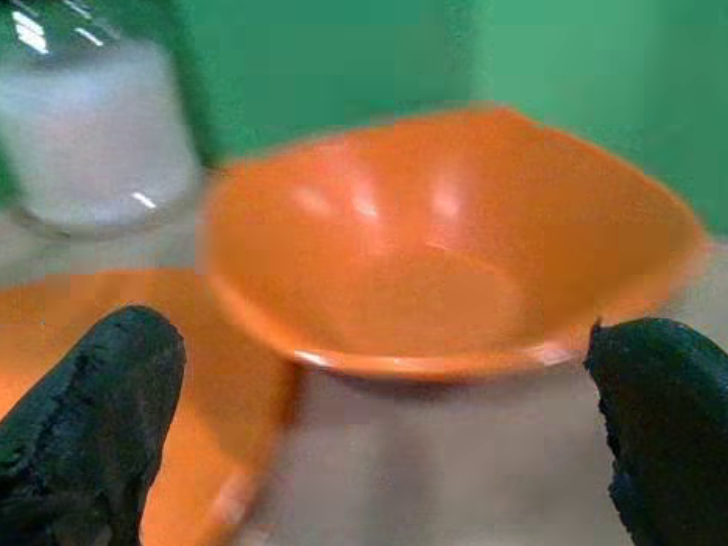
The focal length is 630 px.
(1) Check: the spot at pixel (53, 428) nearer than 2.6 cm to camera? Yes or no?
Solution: No
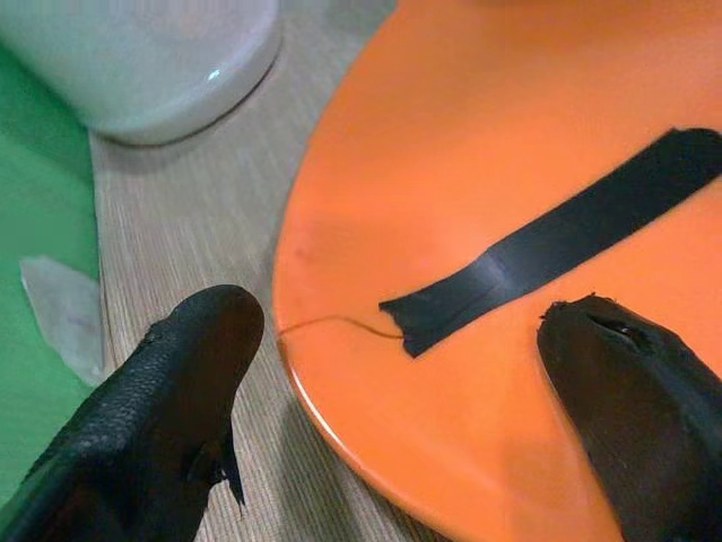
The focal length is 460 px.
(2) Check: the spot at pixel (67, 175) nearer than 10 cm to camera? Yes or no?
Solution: No
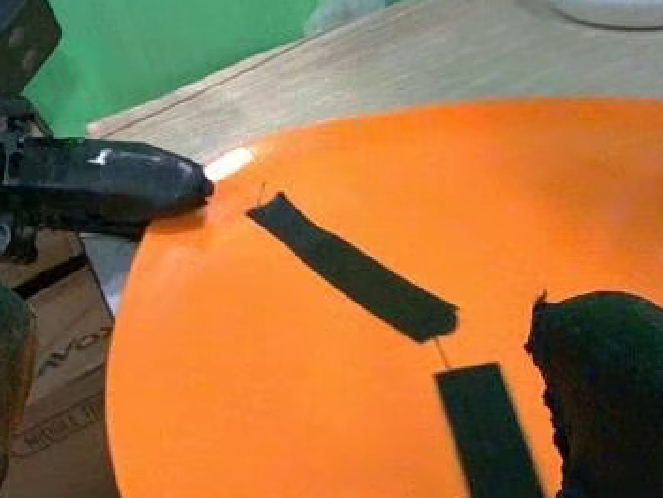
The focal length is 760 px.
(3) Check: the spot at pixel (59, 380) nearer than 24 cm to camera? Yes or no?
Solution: No
